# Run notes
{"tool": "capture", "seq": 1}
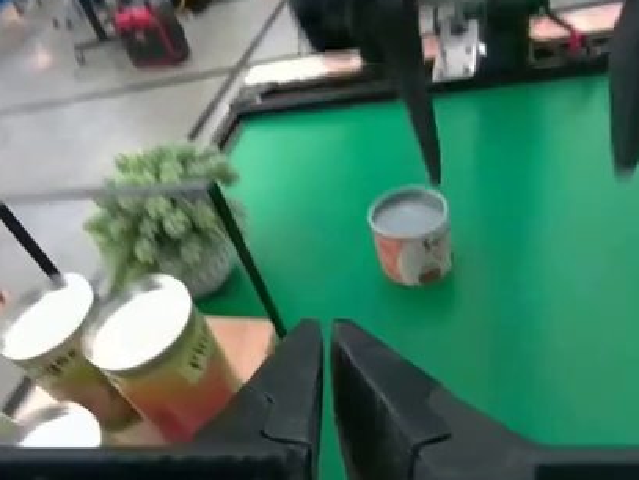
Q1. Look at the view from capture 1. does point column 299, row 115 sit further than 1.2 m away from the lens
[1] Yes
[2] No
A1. 2

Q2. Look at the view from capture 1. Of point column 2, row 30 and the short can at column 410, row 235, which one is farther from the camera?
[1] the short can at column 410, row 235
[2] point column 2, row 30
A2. 2

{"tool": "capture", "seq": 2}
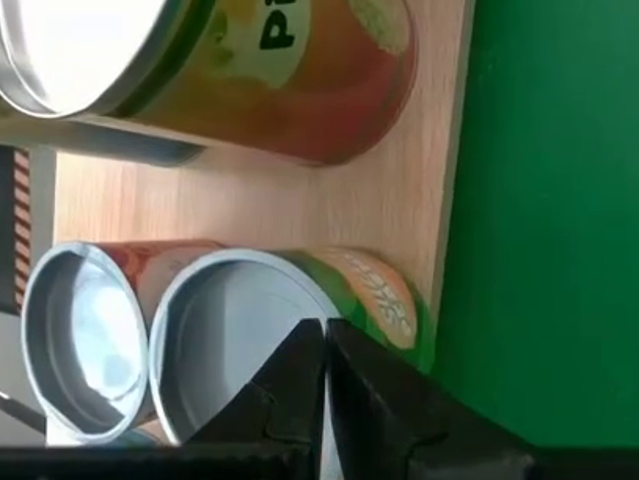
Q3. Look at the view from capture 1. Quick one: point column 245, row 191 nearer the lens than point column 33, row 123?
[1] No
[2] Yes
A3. 2

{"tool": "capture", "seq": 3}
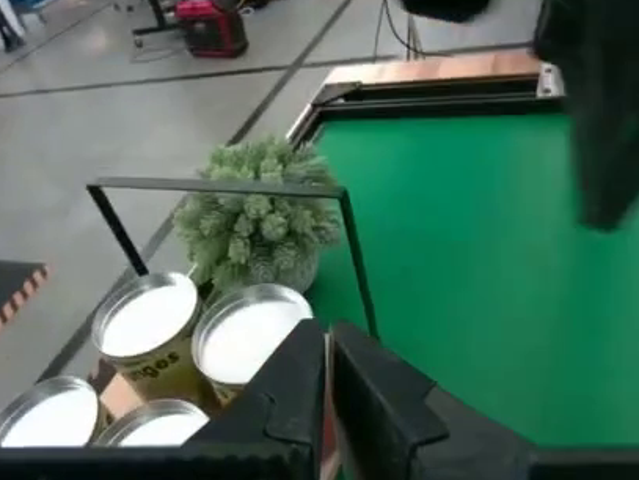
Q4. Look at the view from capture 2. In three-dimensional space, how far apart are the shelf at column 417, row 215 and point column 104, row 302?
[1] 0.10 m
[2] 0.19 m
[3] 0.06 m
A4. 1

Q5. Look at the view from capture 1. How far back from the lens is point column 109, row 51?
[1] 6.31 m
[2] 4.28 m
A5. 2

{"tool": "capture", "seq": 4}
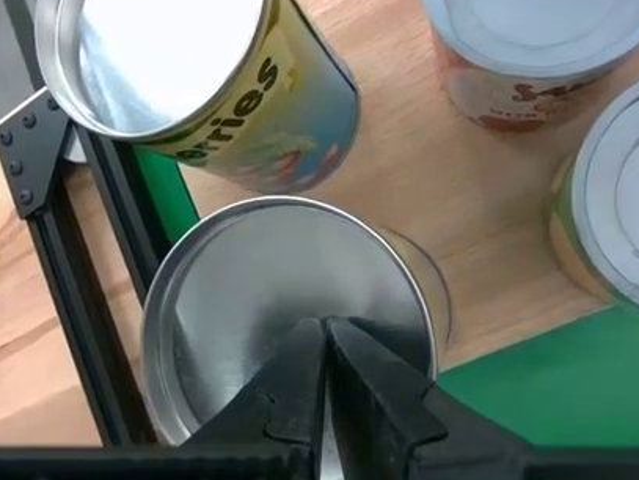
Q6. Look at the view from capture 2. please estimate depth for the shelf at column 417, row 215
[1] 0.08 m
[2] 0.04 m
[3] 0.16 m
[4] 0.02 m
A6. 3

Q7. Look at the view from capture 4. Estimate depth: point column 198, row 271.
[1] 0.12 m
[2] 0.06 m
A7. 1

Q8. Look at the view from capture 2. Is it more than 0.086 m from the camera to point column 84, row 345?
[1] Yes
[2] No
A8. 1

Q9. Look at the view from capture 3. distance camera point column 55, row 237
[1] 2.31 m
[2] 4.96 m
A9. 1

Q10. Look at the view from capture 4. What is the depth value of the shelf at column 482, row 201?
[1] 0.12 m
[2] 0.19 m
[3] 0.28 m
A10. 2

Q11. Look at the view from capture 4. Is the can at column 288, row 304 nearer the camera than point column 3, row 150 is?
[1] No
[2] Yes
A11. 2

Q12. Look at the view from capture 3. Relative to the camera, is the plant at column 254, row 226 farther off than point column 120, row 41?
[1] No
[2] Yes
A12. 1

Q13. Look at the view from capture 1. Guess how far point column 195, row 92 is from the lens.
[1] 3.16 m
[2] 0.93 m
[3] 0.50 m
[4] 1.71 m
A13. 1

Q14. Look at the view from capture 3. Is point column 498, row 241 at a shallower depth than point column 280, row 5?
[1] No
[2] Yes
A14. 2

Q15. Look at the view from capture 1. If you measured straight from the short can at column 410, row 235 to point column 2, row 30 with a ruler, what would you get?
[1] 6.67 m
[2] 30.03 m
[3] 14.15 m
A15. 1

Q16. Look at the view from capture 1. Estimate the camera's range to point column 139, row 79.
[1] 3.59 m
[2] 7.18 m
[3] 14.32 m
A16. 1

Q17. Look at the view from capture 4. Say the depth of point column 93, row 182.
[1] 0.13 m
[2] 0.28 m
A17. 2

